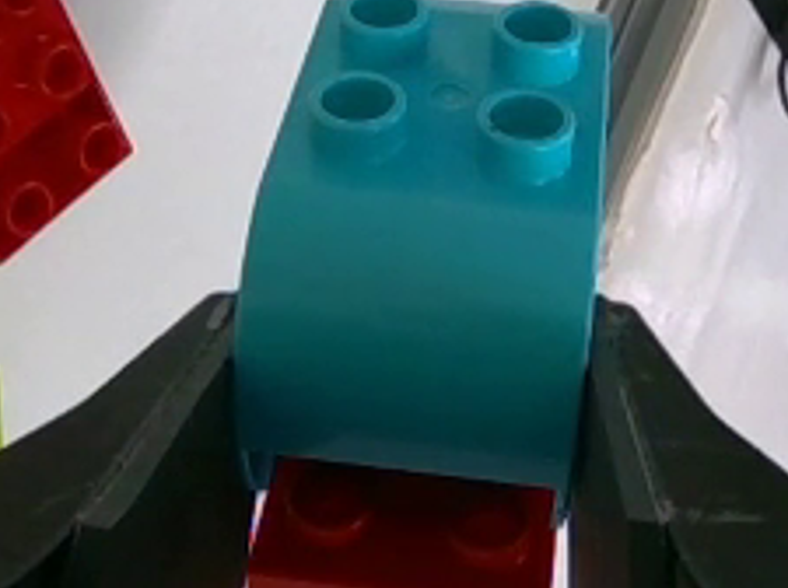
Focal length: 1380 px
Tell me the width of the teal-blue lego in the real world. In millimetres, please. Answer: 31 millimeters.
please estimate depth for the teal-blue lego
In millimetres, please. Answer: 124 millimeters.
